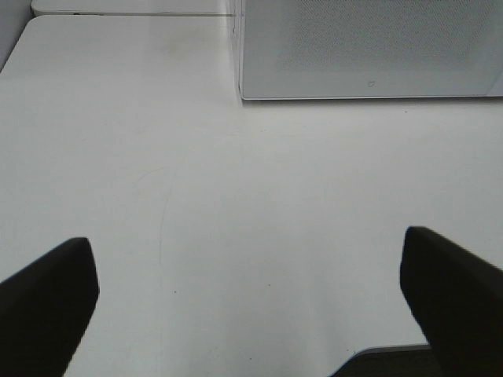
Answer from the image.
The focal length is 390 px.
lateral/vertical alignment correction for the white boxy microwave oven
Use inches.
Right: 2.6 inches, up: 1.7 inches
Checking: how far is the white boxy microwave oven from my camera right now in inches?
18.4 inches
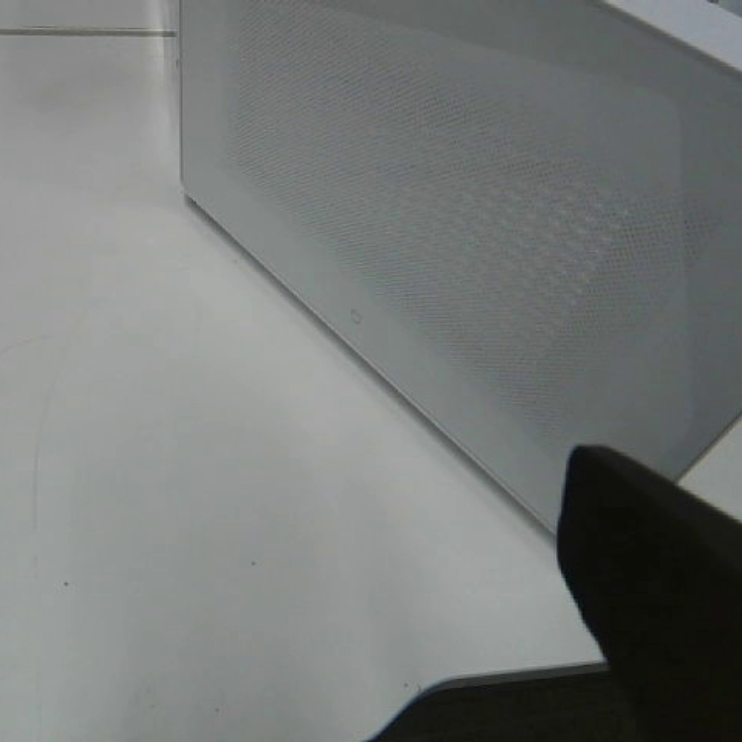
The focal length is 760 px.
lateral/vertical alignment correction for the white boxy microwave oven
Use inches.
Right: 4.0 inches, up: 0.7 inches
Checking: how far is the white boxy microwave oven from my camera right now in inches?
12.3 inches
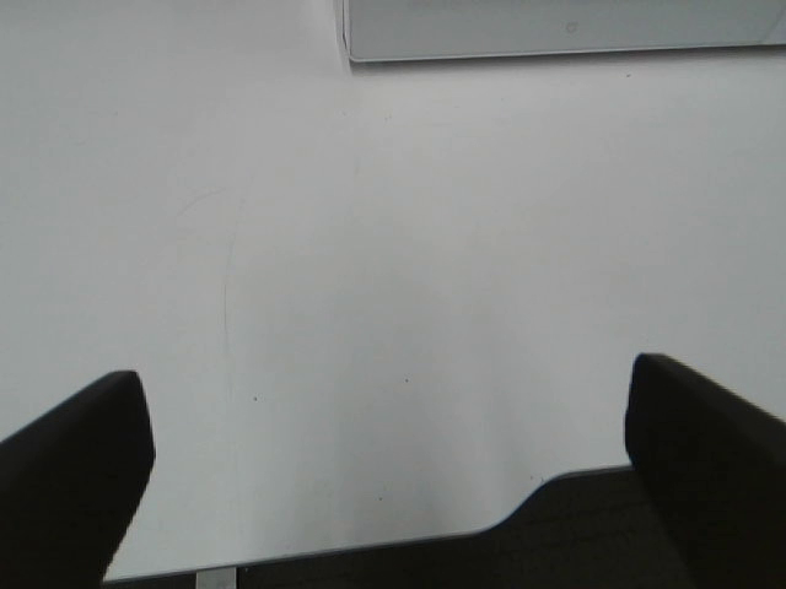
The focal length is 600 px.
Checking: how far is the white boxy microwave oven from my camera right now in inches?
17.7 inches
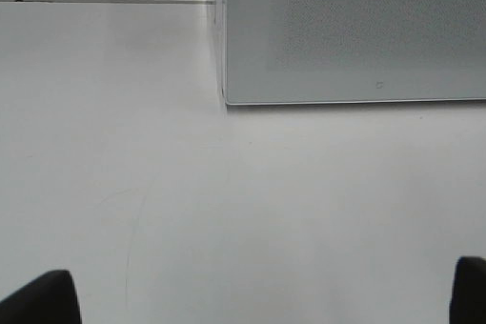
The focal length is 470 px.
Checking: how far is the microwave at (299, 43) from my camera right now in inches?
18.6 inches
